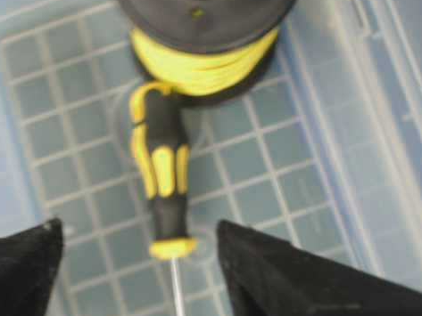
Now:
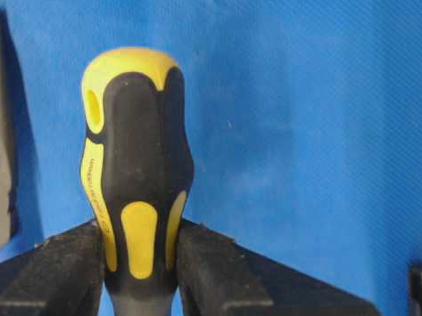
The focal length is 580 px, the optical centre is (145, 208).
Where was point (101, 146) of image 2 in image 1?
moved
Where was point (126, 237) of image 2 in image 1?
moved
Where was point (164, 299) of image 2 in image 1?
moved
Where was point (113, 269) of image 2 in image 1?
moved
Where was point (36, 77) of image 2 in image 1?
out of view
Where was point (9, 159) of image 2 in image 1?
out of view
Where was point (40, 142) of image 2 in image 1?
out of view
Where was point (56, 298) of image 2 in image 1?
on the gripper
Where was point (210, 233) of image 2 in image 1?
on the gripper
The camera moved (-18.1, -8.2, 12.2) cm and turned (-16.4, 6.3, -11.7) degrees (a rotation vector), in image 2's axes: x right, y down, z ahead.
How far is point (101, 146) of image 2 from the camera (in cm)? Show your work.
Same point in image 1: it moved, so can't triangulate
Depth ≈ 12.1 cm
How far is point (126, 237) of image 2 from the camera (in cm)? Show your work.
Same point in image 1: it moved, so can't triangulate
Depth ≈ 12.8 cm
